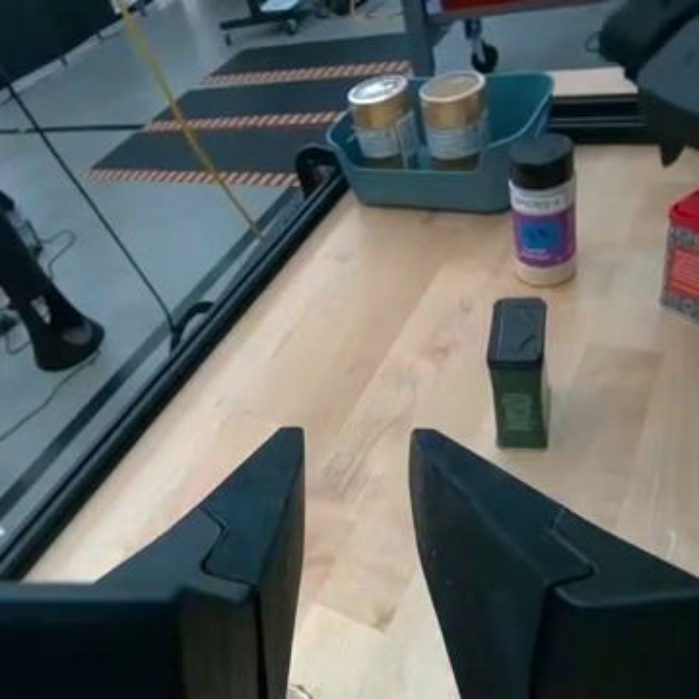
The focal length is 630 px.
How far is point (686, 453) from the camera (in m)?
0.369
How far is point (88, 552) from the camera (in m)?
0.445
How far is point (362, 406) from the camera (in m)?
0.471
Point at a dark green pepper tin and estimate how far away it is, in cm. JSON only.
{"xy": [521, 369], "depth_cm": 35.5}
